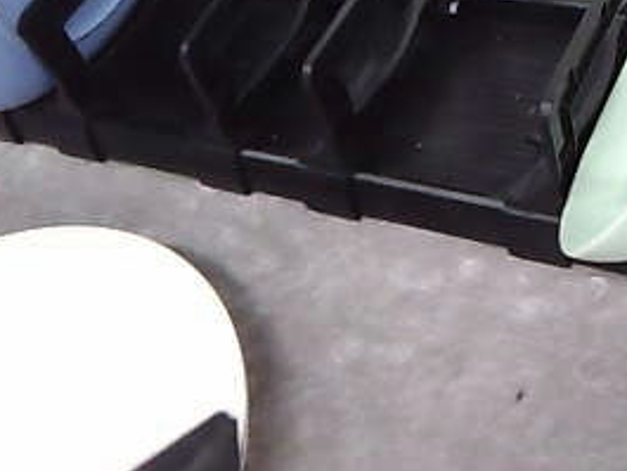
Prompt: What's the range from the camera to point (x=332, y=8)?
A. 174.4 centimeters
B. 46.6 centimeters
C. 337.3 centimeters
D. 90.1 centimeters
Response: B. 46.6 centimeters

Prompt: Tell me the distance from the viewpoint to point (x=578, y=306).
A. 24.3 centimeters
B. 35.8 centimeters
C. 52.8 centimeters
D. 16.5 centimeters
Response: B. 35.8 centimeters

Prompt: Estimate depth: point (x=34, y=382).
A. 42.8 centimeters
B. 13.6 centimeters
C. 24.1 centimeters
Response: A. 42.8 centimeters

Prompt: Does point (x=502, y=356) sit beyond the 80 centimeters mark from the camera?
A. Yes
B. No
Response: B. No

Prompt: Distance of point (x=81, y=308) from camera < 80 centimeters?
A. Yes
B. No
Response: A. Yes

